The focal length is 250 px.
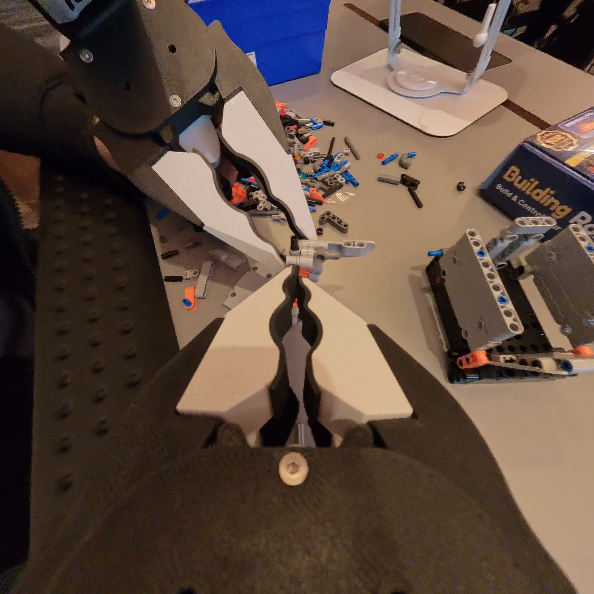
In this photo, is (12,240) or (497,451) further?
(12,240)

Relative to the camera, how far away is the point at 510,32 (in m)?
1.75

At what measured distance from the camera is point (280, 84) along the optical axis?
0.40 m

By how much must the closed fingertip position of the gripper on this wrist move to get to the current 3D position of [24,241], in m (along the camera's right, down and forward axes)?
(-0.258, -0.037, 0.083)

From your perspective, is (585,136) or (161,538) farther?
(585,136)

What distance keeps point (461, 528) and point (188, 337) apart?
0.21 meters

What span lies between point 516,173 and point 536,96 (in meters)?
0.26

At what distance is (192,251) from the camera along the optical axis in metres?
0.25

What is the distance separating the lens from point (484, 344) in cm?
15.2

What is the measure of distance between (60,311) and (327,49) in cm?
57.8

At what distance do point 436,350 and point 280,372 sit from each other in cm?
17.3

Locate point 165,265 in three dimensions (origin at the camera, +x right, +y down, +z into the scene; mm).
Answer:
(-129, -31, 246)

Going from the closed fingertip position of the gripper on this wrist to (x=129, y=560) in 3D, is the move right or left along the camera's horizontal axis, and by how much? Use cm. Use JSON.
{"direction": "left", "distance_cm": 2.7}

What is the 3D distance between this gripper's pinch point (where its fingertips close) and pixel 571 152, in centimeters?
26.3

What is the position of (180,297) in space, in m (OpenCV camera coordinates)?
(-0.107, 0.000, 0.229)

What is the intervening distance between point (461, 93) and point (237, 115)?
1.315 ft

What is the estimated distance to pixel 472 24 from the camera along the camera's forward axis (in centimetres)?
48.0

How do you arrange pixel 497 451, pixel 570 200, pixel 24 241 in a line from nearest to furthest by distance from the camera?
1. pixel 497 451
2. pixel 570 200
3. pixel 24 241

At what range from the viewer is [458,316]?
175mm

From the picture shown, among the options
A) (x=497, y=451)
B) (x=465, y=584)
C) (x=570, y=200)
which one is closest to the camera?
(x=465, y=584)

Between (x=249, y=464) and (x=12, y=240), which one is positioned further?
(x=12, y=240)

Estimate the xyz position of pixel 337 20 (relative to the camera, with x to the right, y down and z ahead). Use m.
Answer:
(0.082, -0.564, 0.507)

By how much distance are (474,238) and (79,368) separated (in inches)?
11.33

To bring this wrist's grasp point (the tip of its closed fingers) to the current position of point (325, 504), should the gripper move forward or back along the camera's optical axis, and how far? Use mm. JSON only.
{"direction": "back", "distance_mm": 108}

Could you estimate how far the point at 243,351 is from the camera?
0.08 m

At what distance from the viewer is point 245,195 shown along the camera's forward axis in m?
0.28

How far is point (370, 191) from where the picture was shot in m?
0.28
